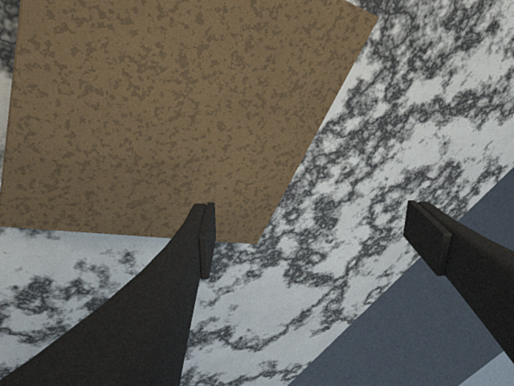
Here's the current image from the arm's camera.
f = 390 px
Calculate the end-effector-frame translation, excluding approach, that aligns the gripper with the box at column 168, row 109. Round it.
6 cm left, then 3 cm up

The spot at column 469, row 170, left or right of the fingertips, and how much? Round it.
18 cm right

Tell me how much farther the gripper must advance to line up with the box. Round it.
About 7 cm

Closer to the jaws, the spot at column 59, row 56 or is it the spot at column 491, row 51?
The spot at column 59, row 56

What is the projected distance from the fingertips to the spot at column 469, row 170 along the approach direction? Round it.
About 22 cm

